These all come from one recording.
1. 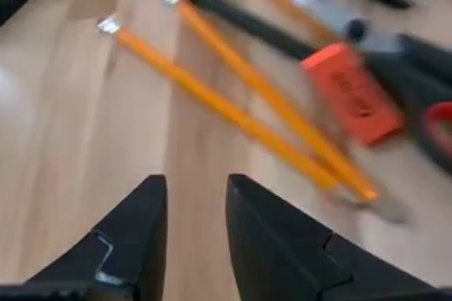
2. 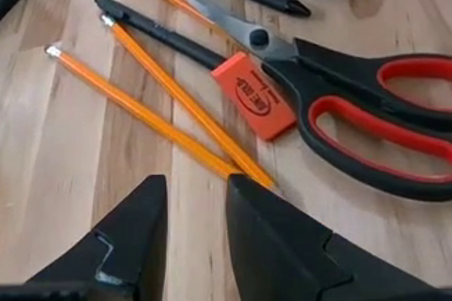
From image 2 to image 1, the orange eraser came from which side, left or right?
Left

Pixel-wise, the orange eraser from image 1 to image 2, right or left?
Left

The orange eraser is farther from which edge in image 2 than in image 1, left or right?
Right

